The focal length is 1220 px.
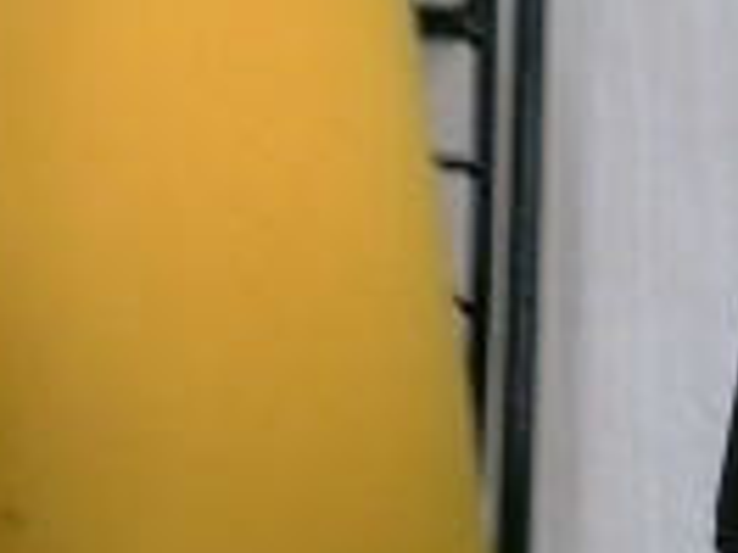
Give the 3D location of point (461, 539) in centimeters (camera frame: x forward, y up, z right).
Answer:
(11.9, -2.5, 0.8)

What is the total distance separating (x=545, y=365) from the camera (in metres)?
0.18

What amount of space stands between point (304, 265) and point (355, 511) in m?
0.03

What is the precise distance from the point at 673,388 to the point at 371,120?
79 mm

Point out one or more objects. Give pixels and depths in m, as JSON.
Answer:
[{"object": "sponge", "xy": [103, 248], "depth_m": 0.122}]

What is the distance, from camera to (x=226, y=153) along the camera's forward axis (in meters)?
0.13

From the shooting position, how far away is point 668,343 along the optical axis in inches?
7.33

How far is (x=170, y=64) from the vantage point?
12.7 centimetres

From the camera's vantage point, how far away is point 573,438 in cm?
18.1

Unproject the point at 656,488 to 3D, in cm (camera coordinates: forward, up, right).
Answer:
(18.1, -3.1, 4.0)

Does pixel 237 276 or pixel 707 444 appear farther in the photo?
pixel 707 444

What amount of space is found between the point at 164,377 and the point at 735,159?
110 mm

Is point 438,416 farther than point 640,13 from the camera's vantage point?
No

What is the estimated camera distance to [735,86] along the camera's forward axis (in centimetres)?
19.8

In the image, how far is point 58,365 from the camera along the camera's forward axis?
11.9 centimetres

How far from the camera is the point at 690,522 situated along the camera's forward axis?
18.0cm
